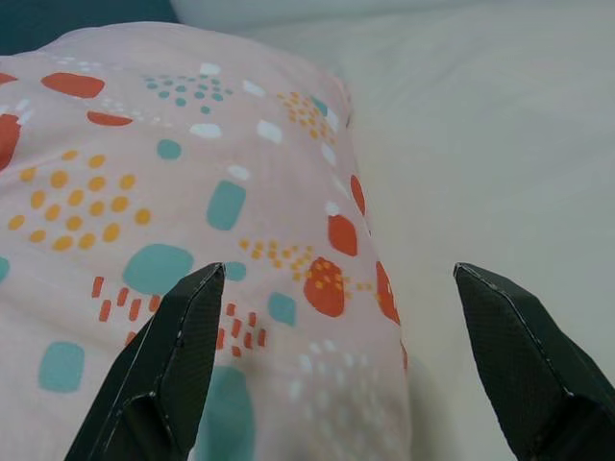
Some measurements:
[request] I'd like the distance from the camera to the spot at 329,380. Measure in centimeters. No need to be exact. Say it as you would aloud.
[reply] Seventeen centimetres.
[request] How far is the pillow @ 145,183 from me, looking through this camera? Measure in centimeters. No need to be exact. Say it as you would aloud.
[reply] Twenty centimetres.
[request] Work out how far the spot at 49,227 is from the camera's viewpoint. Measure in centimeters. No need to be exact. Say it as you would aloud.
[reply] Seventeen centimetres.
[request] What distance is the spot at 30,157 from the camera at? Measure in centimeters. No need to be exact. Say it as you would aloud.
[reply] Nineteen centimetres.
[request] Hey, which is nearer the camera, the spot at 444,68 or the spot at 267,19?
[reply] The spot at 444,68.
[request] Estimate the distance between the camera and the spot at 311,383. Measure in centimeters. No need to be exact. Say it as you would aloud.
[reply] Sixteen centimetres.
